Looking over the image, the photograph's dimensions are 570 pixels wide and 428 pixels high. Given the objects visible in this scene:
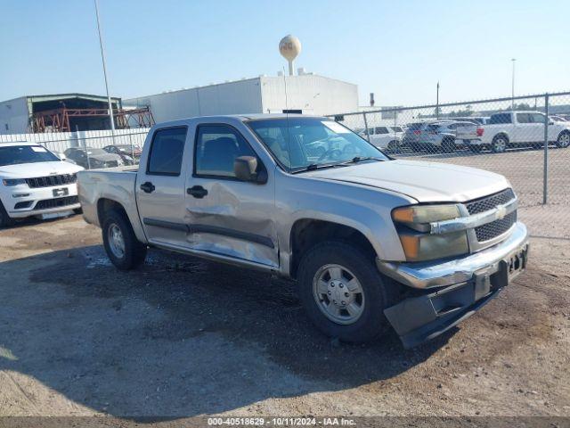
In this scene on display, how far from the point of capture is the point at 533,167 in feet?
53.1

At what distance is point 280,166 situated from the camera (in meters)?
4.41

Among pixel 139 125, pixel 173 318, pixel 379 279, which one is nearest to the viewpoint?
pixel 379 279

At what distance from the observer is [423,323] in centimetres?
351

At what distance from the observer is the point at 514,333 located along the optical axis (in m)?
4.12

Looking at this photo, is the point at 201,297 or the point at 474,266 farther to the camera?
the point at 201,297

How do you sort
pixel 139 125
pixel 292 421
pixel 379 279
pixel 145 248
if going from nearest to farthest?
pixel 292 421 < pixel 379 279 < pixel 145 248 < pixel 139 125

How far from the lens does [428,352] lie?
389cm

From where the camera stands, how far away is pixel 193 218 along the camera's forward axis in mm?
5176

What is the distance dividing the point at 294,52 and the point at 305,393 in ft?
138

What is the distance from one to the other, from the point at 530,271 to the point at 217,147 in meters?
3.67

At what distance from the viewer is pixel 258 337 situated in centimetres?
431

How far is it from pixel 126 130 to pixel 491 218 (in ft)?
108

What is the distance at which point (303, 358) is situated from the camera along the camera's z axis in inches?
154

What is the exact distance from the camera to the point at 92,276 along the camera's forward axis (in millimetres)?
6406

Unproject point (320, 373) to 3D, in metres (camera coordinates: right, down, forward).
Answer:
(0.26, 1.17, 3.67)

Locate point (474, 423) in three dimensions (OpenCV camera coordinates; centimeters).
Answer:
(113, 124, 298)

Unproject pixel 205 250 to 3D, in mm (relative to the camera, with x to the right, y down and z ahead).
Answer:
(-819, 371, 5141)

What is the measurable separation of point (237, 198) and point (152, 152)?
1732mm

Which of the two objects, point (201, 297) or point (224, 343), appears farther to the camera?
point (201, 297)

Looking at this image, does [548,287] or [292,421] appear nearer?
[292,421]

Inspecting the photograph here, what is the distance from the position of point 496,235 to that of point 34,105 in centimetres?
4253

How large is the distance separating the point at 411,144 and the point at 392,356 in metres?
15.2
